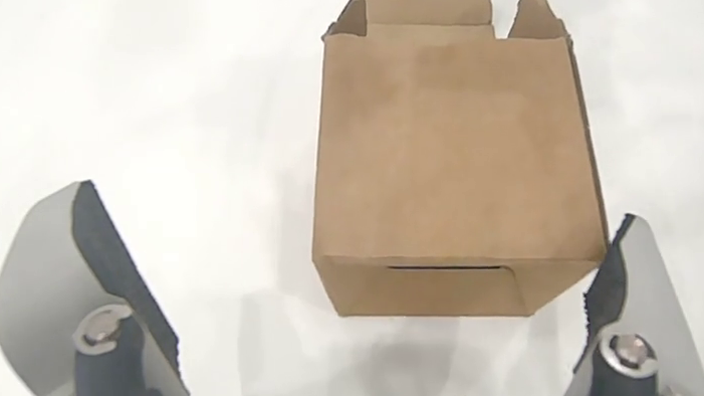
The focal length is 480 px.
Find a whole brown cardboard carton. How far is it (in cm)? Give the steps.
Position in the image: (455, 168)
Opposite edges: (318, 149), (591, 149)
Apparent size = 591 - 318 = 273 px
Physical size ≈ 7.9 cm
Distance = focal length × physical size / apparent size = 480 × 7.9 / 273 = 13.9 cm
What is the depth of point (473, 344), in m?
0.194
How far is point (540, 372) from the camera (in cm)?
18.9
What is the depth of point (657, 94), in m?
0.246
